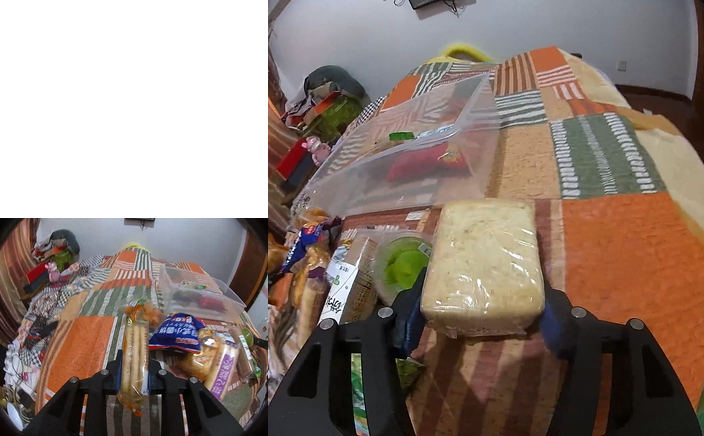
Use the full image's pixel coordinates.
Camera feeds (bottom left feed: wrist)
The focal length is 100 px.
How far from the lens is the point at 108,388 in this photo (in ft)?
0.205

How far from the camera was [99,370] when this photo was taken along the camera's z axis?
14.6cm

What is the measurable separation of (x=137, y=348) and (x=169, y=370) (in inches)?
3.40

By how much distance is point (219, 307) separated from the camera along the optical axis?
7.17 inches

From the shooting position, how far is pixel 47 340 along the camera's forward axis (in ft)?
0.951

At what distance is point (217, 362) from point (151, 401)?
0.371 feet

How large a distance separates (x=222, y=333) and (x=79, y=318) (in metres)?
0.319

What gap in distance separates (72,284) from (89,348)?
1.798ft

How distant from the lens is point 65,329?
0.710ft

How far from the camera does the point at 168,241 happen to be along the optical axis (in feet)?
3.477

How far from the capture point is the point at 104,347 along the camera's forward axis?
17.3 centimetres

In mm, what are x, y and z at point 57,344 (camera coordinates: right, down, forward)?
(-172, 40, 185)

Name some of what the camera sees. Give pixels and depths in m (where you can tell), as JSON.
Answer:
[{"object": "blue snack bag", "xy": [177, 335], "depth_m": 0.132}, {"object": "patchwork blanket", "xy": [80, 345], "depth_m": 0.175}, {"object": "clear plastic bin", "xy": [201, 297]}, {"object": "purple-labelled bread packet", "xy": [221, 374]}, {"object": "pink toy", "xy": [53, 273], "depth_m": 0.585}, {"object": "red packet", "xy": [211, 302], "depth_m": 0.176}]

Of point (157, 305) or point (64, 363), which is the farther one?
point (157, 305)

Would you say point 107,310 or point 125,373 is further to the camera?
point 107,310

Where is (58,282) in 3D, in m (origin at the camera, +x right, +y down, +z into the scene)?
(-0.639, -0.377, 0.642)

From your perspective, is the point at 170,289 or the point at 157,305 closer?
the point at 170,289

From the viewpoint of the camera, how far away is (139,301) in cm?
17.3
